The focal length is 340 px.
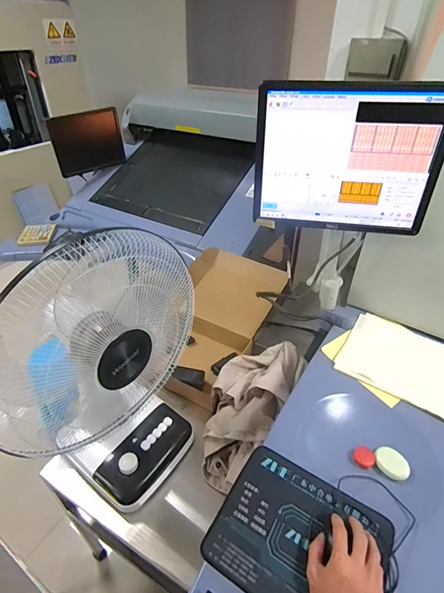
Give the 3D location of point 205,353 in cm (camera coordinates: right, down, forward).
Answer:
(-5.9, 19.7, 123.0)

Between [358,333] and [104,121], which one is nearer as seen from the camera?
[358,333]

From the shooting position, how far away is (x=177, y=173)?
72.84 inches

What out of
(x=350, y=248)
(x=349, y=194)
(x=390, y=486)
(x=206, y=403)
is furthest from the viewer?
(x=206, y=403)

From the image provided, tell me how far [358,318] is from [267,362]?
0.293 meters

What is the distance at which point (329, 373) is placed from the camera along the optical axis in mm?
825

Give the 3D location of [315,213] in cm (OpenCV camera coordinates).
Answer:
(21.4, -19.3, 78.6)

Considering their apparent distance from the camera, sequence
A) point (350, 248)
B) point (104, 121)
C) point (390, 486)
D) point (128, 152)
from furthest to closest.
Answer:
point (128, 152) → point (104, 121) → point (350, 248) → point (390, 486)

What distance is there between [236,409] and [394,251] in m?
0.599

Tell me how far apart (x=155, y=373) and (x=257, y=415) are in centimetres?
28.6

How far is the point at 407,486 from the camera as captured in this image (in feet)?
2.152

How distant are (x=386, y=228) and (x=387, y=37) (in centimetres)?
104.5

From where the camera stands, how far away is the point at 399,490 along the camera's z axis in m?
0.653

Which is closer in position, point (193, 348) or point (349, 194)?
point (349, 194)

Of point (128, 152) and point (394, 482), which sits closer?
point (394, 482)

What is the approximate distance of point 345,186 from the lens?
0.734 meters

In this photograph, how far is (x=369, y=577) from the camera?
0.502 m

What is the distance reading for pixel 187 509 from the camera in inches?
34.48

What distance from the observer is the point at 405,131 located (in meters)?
0.648

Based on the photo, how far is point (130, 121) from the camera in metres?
1.899

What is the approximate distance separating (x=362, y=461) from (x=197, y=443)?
475 mm

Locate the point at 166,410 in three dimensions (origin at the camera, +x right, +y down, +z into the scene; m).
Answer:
(-0.157, 0.317, 0.994)

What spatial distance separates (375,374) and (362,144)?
51.6cm
